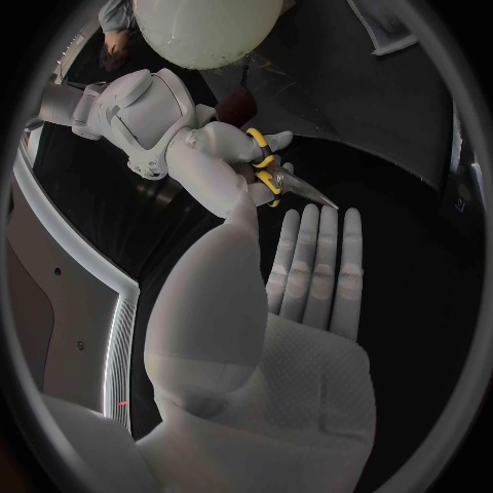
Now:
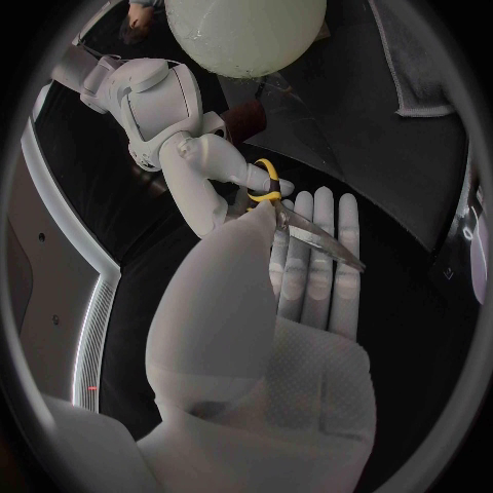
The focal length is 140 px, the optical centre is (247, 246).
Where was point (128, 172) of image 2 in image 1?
[132, 192]
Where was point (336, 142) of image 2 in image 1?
[324, 103]
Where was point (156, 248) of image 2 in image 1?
[170, 256]
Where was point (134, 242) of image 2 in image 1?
[148, 257]
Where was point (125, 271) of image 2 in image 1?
[143, 286]
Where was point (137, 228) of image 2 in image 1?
[149, 242]
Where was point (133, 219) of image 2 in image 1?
[143, 235]
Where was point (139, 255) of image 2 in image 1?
[154, 267]
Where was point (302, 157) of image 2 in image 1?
[295, 129]
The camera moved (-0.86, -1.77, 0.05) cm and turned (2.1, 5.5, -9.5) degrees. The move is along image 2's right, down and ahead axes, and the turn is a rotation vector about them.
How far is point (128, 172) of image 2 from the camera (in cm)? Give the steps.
In image 1: (132, 192)
Lens distortion: too large to triangulate
Estimated depth ≈ 83.1 cm
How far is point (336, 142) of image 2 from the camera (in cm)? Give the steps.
In image 1: (324, 103)
Lens distortion: too large to triangulate
Estimated depth ≈ 15.8 cm
